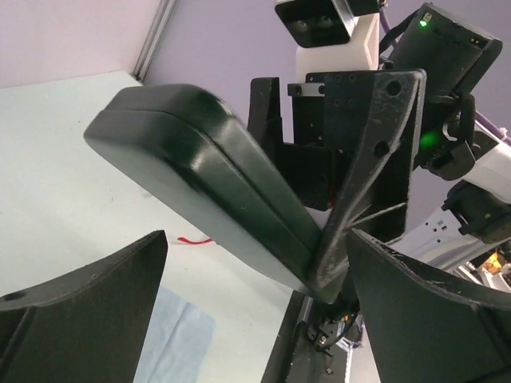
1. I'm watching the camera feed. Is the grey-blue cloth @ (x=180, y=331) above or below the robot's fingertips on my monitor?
Below.
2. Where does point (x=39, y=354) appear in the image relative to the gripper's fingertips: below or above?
Below.
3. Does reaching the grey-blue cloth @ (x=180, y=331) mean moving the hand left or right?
Left.
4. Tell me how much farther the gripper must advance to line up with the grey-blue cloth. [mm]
Approx. 60 mm.
